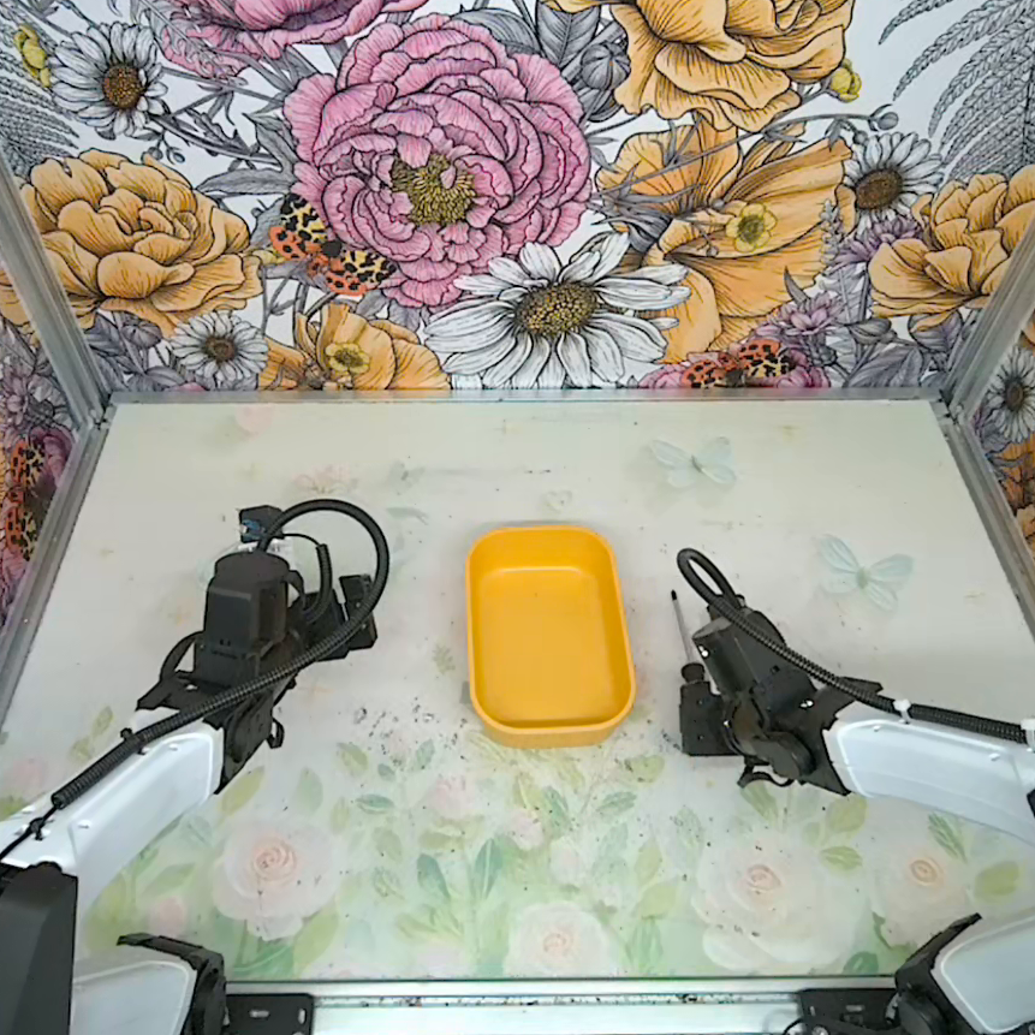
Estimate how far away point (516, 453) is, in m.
1.19
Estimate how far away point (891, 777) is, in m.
0.61
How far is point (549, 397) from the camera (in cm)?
127.8
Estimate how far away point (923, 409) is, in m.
1.24
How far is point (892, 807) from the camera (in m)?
0.88
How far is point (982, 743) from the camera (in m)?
0.55
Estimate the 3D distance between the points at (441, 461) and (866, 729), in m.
0.66
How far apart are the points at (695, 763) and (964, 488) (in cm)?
54.7
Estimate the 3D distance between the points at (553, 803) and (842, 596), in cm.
41.9
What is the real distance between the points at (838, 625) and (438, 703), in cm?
45.3
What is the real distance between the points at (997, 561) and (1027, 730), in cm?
64.0
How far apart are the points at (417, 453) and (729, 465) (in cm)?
40.1
